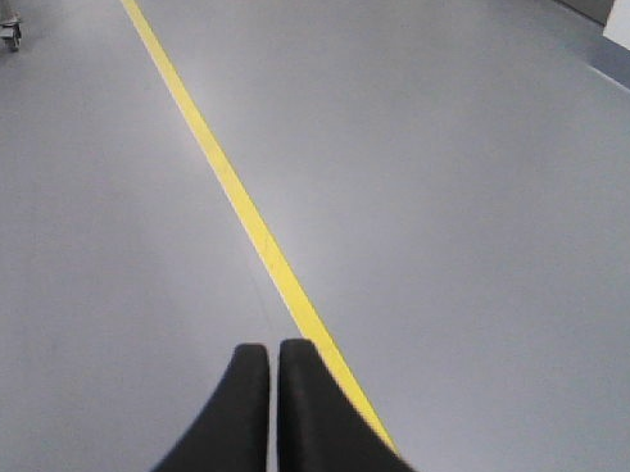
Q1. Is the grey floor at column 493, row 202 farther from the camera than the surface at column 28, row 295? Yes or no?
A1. Yes

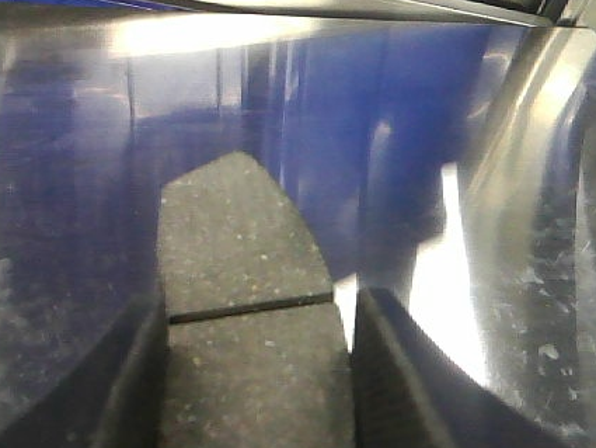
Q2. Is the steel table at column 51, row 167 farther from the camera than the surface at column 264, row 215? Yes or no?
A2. Yes

